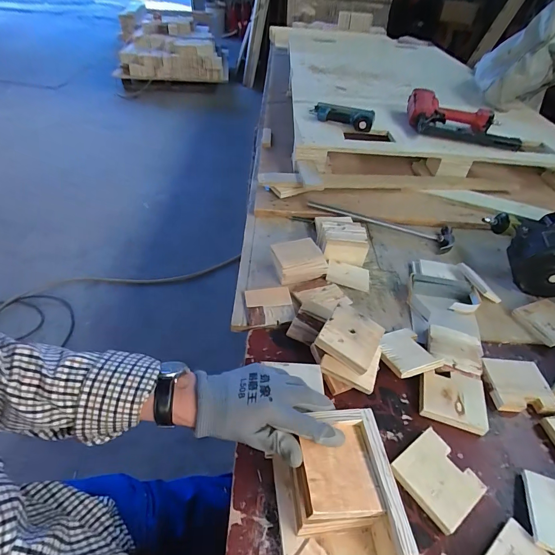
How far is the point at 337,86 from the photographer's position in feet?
4.182

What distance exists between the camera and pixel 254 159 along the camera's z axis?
1104 millimetres

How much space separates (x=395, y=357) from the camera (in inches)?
21.88

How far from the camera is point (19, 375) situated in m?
0.330

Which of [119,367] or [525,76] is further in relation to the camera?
[525,76]

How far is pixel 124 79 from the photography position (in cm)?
231.3

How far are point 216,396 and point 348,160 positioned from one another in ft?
2.670

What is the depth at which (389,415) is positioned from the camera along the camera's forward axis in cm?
50.8

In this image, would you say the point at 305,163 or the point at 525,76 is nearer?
the point at 305,163

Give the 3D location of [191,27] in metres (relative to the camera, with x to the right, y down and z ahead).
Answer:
(-0.499, -1.444, 1.964)

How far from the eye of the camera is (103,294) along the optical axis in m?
1.355

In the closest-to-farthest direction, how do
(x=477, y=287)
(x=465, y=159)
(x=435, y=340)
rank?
(x=435, y=340), (x=477, y=287), (x=465, y=159)

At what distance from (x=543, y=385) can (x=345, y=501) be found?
409 mm

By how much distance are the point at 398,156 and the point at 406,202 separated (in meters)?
0.161

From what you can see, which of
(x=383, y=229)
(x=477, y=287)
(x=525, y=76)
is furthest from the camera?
(x=525, y=76)

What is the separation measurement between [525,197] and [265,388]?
989 millimetres

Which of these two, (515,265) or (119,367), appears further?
(515,265)

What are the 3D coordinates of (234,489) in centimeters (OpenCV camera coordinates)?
(-5.3, 26.4, 42.2)

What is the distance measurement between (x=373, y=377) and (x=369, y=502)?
0.653ft

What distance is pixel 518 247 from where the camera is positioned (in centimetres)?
70.9

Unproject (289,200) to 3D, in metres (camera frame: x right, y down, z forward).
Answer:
(0.030, -0.196, 0.865)

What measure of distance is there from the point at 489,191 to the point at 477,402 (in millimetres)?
688

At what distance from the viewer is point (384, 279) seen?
0.727 m
